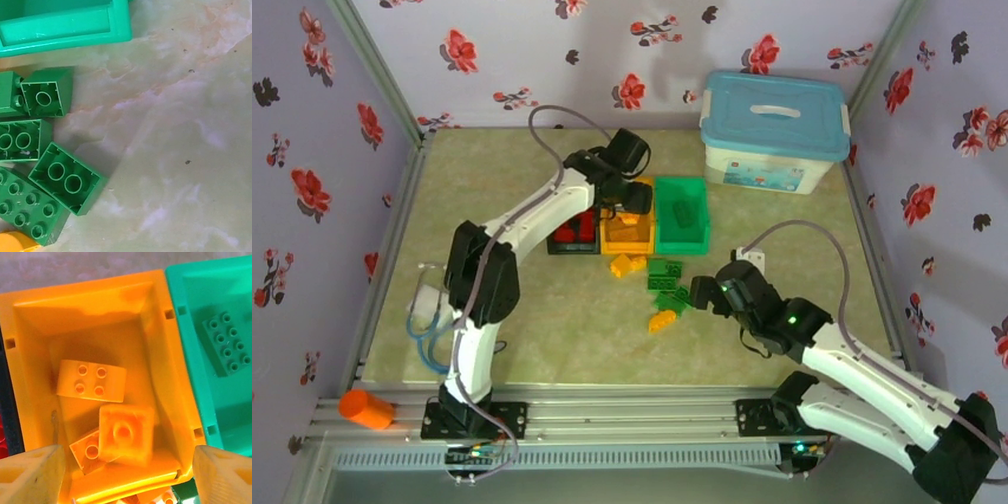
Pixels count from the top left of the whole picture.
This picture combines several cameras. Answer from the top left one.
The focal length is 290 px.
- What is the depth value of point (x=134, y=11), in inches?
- Maybe 9.9 in.
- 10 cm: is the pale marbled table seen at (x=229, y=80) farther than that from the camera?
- yes
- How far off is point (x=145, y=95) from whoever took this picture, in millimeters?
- Somewhere near 231 mm.
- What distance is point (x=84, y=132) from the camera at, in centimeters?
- Roughly 23.4 cm from the viewpoint.
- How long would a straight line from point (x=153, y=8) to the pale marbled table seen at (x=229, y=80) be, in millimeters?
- Straight line: 92 mm.
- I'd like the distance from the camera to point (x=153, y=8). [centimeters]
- 24.8 cm from the camera.
